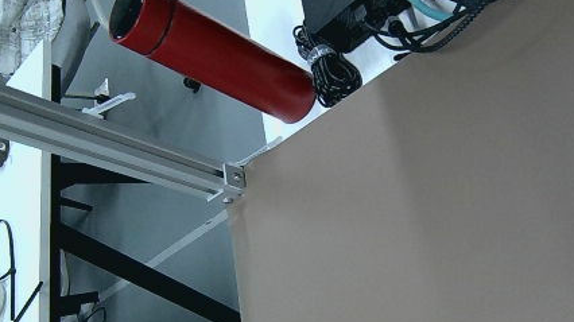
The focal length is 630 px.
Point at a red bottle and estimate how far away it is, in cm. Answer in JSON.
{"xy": [217, 51], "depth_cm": 61.5}
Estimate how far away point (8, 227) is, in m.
1.25
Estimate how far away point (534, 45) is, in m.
0.46
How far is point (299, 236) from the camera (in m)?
0.62
